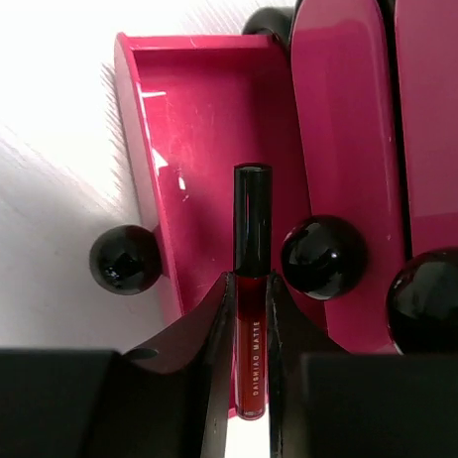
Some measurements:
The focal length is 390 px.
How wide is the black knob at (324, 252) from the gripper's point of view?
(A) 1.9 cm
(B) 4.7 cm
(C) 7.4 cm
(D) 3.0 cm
(D) 3.0 cm
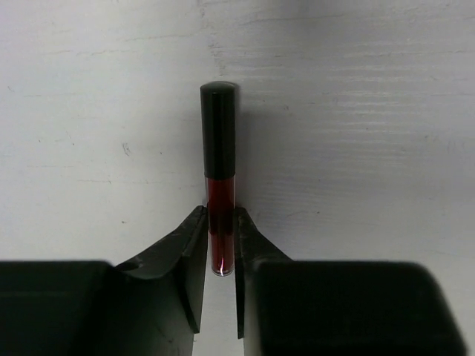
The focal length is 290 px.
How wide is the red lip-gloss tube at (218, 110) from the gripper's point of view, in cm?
1.3 cm.
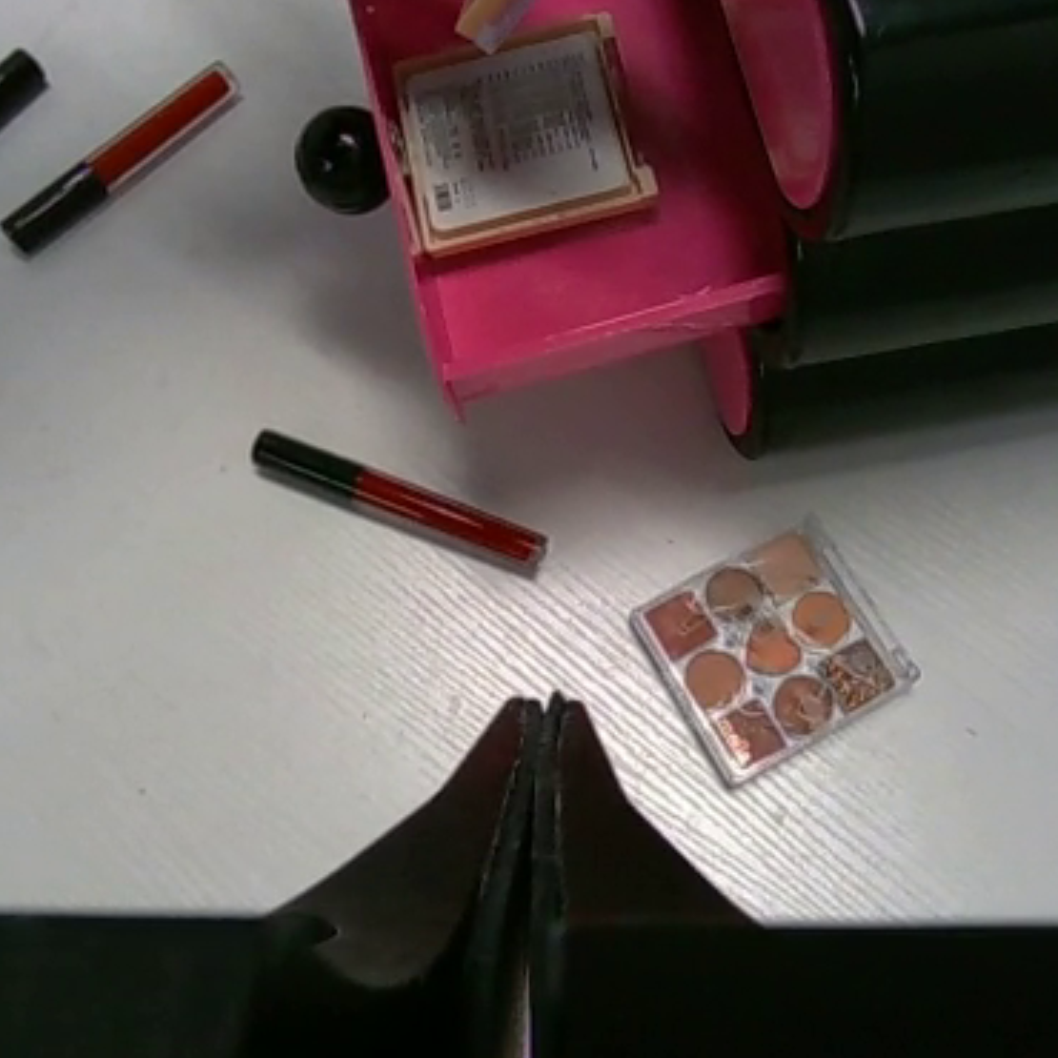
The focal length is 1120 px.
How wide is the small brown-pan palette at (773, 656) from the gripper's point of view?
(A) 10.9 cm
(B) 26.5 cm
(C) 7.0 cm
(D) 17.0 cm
(C) 7.0 cm
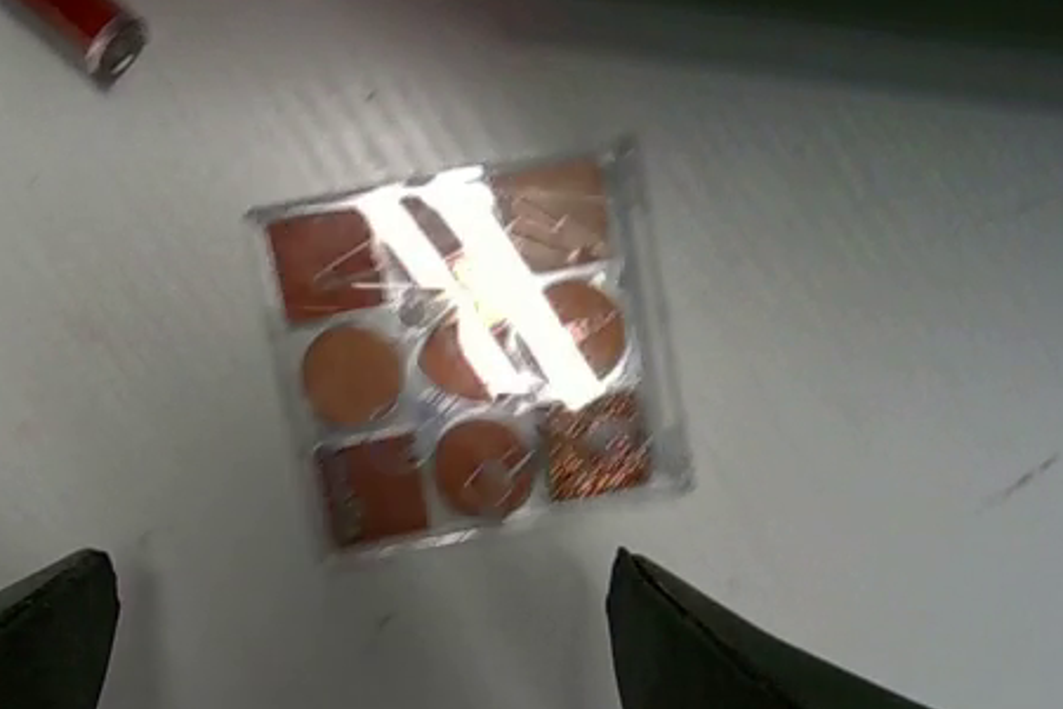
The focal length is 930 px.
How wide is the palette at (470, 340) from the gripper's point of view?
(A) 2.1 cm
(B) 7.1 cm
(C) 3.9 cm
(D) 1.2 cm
(B) 7.1 cm
